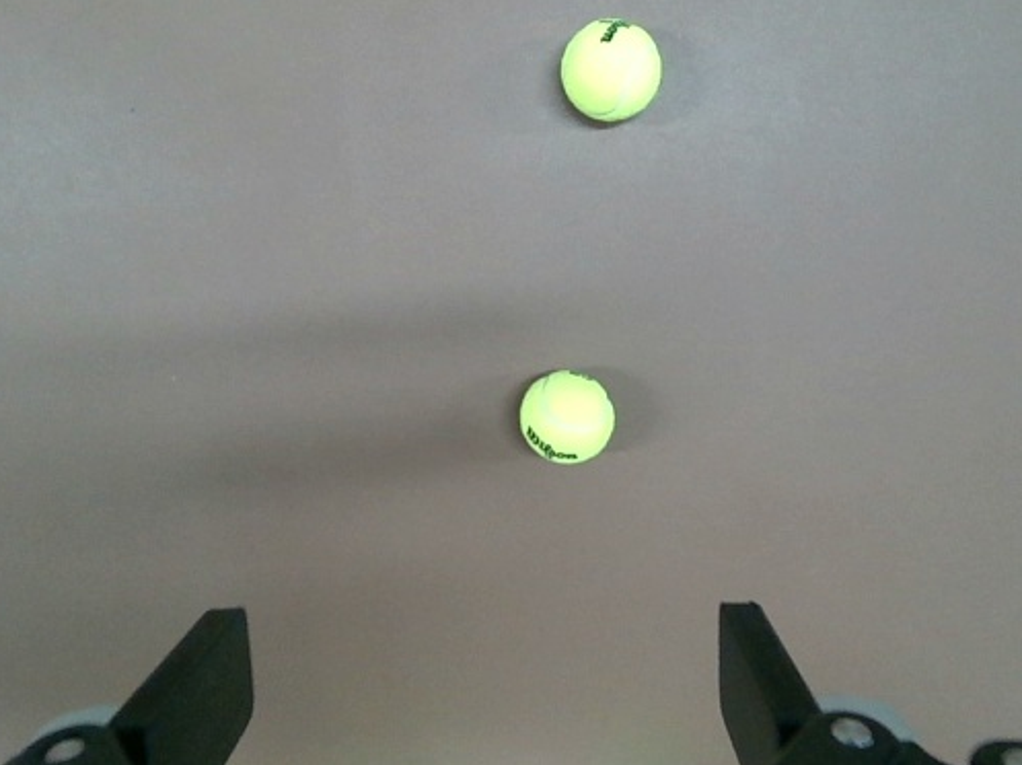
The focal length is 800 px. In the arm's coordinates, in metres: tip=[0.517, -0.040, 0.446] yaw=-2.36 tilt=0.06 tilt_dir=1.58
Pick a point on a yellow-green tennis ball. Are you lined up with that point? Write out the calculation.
Yellow-green tennis ball: at (611, 58)
Where the gripper would land: (543, 311)
Error right in the image ≈ 0.047 m
Error up in the image ≈ 0.177 m
Image right, in the arm's axes = (cos(yaw), sin(yaw)) = (cos(-2.36), sin(-2.36)) = (-0.710, -0.704)
Image up, in the arm's axes = (-sin(yaw), cos(yaw)) = (0.704, -0.710)
Move = error right · image right + error up · image up = 0.047 · (-0.710, -0.704) + 0.177 · (0.704, -0.710) = (0.091, -0.159) m
Goal = tip + move = (0.517, -0.040) + (0.091, -0.159) = (0.608, -0.199) m
Length of the move = √(0.091² + (-0.159)²) = 0.183 m
Lined up (within 0.02 m)? 0.183 ≥ 0.02, so no
